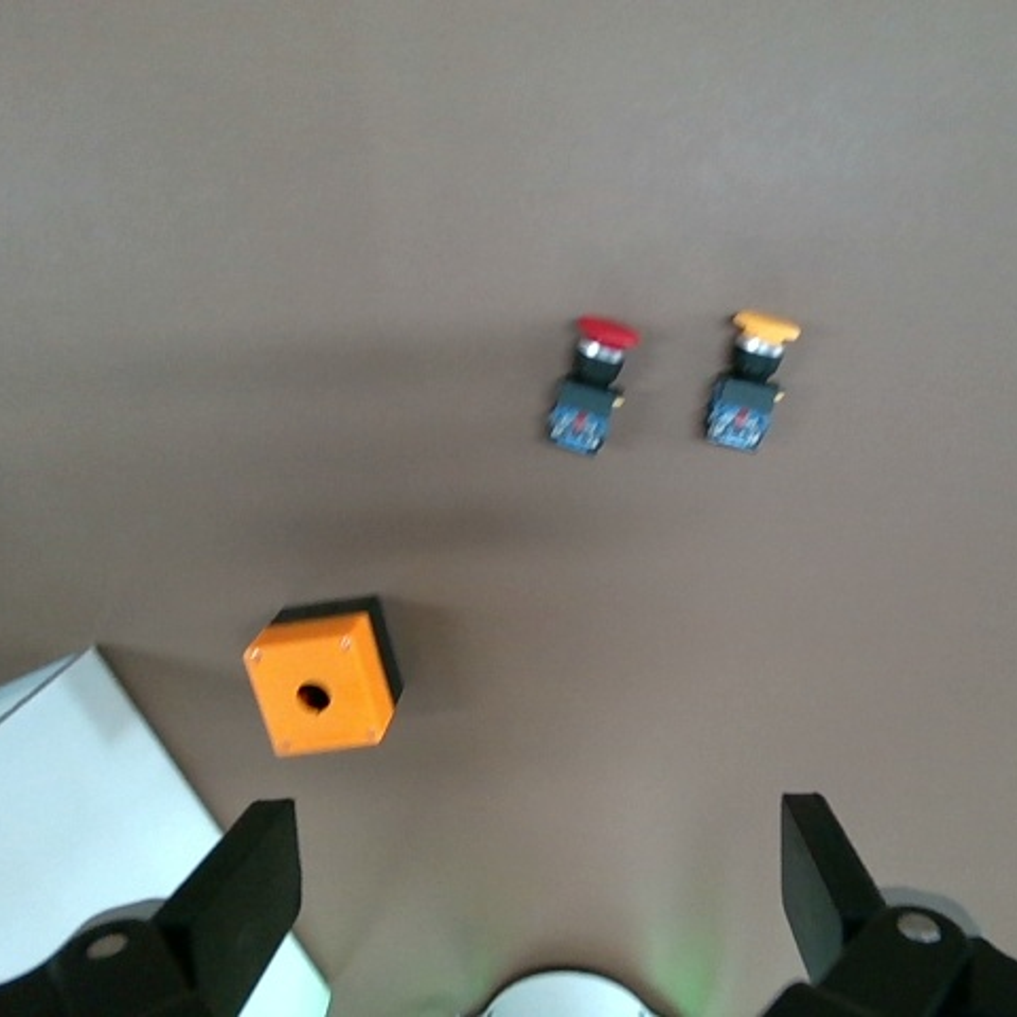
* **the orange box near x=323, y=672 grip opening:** 9.0 centimetres
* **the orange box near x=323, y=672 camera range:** 51.1 centimetres
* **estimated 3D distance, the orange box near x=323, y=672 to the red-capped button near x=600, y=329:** 27.2 centimetres
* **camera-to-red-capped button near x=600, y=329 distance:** 47.8 centimetres
